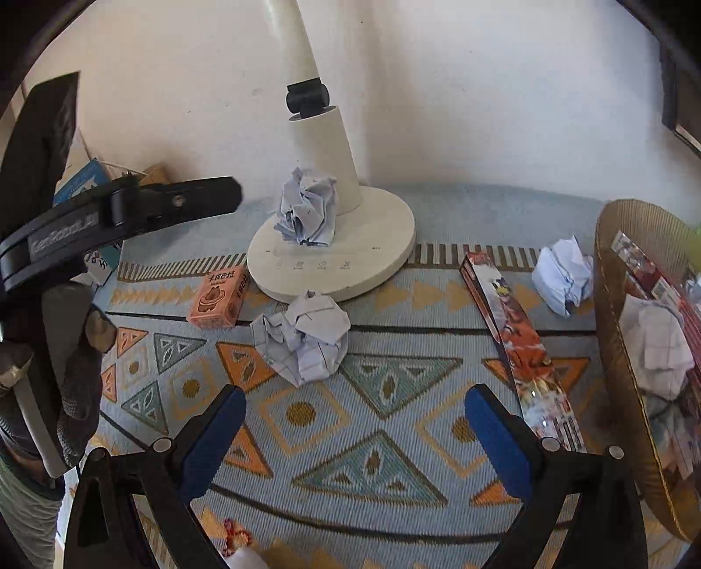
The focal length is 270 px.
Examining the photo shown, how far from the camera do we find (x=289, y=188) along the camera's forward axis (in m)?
0.199

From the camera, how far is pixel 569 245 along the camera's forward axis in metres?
0.139

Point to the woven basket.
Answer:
[614,333]

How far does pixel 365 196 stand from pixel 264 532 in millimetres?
293

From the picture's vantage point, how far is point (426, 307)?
0.186 meters

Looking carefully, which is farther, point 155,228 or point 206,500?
point 206,500

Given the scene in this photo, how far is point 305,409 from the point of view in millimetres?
158

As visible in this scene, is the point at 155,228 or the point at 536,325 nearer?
the point at 155,228

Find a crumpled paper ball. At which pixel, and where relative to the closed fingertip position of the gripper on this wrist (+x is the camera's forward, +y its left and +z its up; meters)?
(302, 339), offset (0.028, 0.031, 0.019)

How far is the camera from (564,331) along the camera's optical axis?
149mm

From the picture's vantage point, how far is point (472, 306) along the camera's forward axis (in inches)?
7.04

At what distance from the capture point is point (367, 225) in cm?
22.7

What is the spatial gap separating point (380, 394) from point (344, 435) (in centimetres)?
3.3

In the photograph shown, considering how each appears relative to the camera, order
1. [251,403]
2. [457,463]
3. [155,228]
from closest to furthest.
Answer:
[155,228] → [457,463] → [251,403]

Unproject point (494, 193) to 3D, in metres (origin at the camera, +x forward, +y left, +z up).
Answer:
(0.250, -0.156, 0.130)

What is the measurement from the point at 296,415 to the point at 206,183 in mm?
139

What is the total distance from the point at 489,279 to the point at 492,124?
17.9cm

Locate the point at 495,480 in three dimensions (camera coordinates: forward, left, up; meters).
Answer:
(0.110, -0.077, -0.092)

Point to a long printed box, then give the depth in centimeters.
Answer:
(522,346), 13.5 centimeters

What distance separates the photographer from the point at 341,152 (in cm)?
20.2
